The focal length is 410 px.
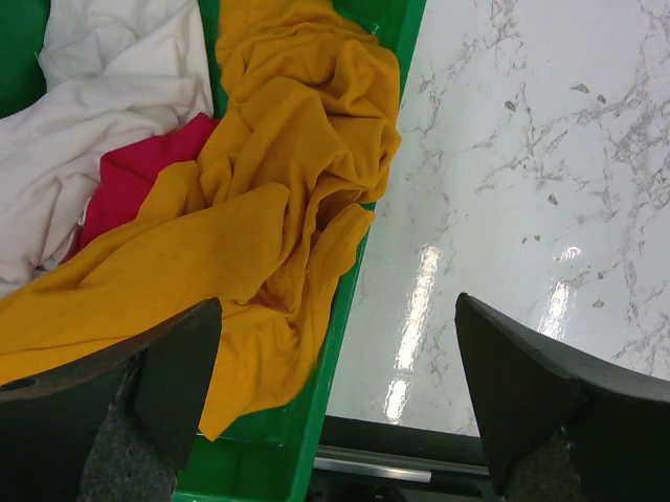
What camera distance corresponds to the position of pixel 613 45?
327mm

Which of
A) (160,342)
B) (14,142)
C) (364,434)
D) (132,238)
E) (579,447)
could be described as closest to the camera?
(579,447)

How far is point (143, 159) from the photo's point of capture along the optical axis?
23.1 centimetres

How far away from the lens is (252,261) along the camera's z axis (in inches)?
8.60

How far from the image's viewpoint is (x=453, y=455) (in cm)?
36.8

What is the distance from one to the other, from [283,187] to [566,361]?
164 mm

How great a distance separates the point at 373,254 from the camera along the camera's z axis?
32.8 cm

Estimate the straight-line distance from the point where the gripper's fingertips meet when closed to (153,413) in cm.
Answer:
7.1

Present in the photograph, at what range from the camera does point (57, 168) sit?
0.219m

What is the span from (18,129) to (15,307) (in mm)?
103

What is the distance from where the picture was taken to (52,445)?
0.062m

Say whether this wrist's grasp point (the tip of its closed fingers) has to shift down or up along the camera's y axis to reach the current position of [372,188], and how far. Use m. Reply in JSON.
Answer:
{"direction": "up", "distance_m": 0.054}

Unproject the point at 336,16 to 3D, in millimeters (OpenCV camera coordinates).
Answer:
(-3, -159, 274)

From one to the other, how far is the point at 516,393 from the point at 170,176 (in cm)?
19.9

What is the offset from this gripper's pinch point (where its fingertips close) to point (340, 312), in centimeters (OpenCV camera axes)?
(0.2, 2.0, 11.7)

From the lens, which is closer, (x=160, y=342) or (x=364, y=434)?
(x=160, y=342)

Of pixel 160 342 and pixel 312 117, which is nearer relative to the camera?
pixel 160 342

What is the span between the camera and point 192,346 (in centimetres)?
11.9

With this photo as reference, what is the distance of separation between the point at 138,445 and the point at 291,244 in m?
0.152

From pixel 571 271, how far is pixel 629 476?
32.7 cm

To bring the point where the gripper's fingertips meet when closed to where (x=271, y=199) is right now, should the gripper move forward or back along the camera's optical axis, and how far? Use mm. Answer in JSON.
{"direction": "forward", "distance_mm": 66}

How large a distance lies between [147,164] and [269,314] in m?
0.110

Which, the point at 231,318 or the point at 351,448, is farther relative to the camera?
the point at 351,448

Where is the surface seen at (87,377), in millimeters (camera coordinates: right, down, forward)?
(-47, 23, 76)

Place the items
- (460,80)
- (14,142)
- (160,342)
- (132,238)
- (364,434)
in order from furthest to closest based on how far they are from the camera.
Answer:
(364,434) > (460,80) > (14,142) > (132,238) > (160,342)

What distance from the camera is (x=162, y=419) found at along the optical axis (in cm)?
9.9

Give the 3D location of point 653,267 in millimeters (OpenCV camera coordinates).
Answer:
(277, 13, 359)
